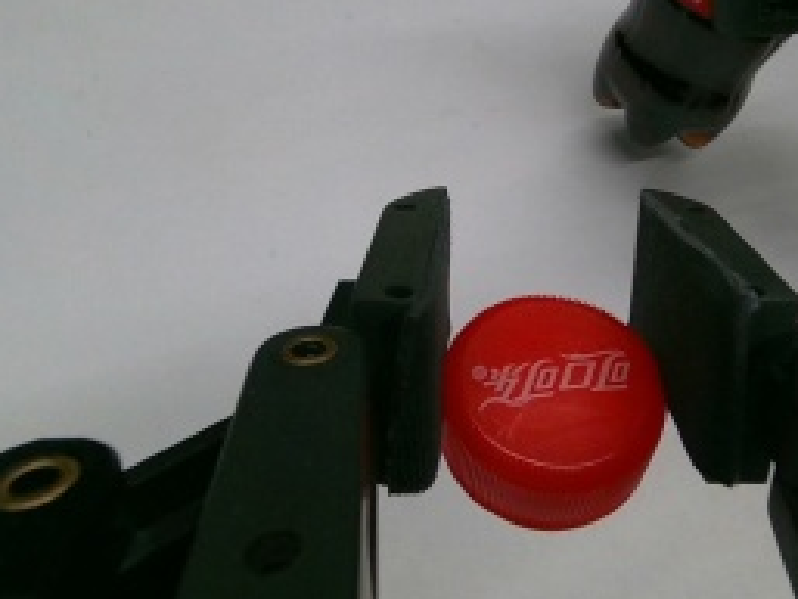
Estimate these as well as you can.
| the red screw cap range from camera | 3.5 in |
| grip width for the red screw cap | 1.2 in |
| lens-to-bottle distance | 9.4 in |
